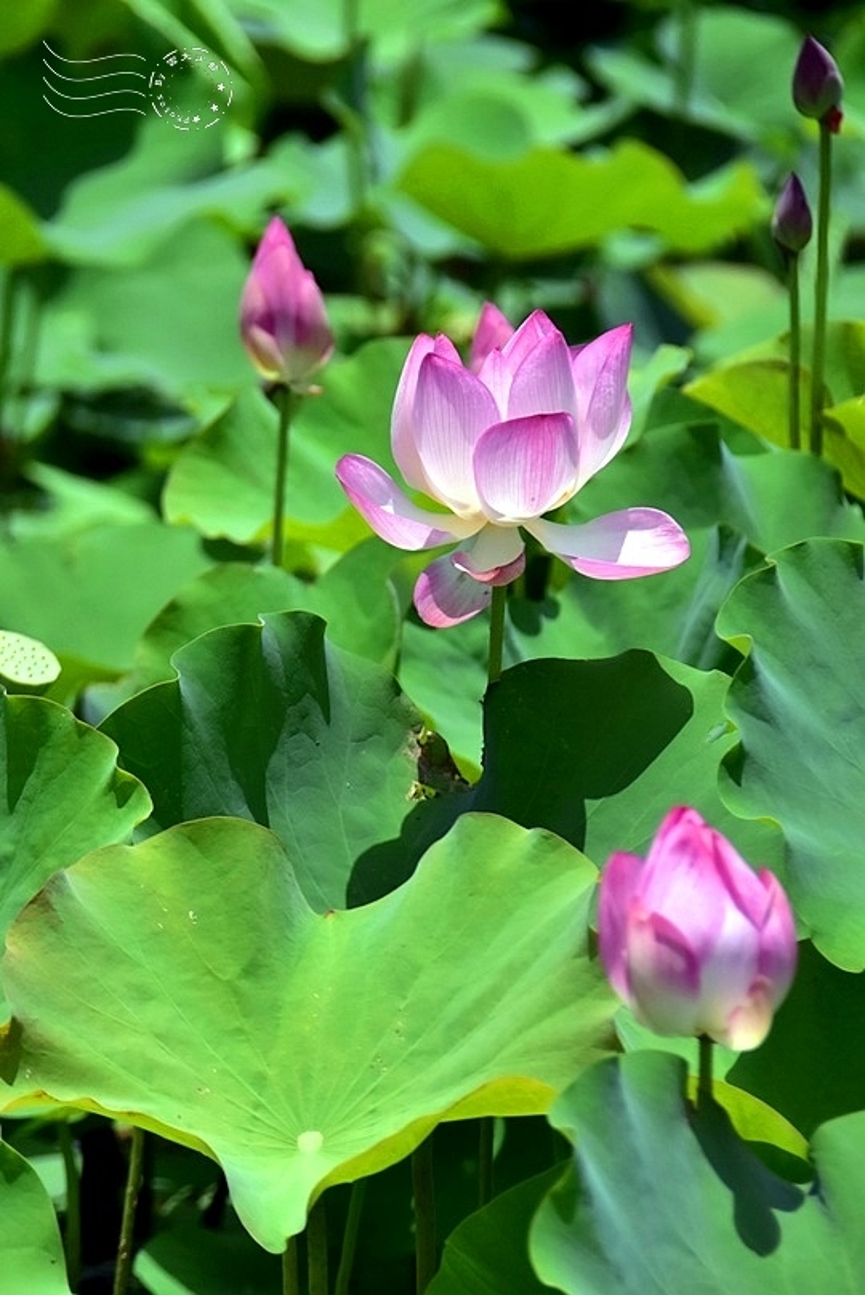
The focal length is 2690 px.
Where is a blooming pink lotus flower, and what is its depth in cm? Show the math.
Location: (506, 463)
Edge pixels: (391, 543), (628, 360)
Size in the image = sqrt((628 - 391)**2 + (543 - 360)**2) = 299 px
Real size ~ 18.0 cm
Distance from the camera = focal length * real size / size in the image = 2690 * 18.0 / 299 = 161.9 cm
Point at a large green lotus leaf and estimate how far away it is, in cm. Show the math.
Location: (579, 197)
Edge pixels: (399, 184), (761, 207)
Size in the image = sqrt((761 - 399)**2 + (207 - 184)**2) = 363 px
Real size ~ 44.4 cm
Distance from the camera = focal length * real size / size in the image = 2690 * 44.4 / 363 = 329.0 cm
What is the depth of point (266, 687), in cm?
172.4
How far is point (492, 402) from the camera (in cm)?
159.8
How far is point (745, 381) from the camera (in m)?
2.114
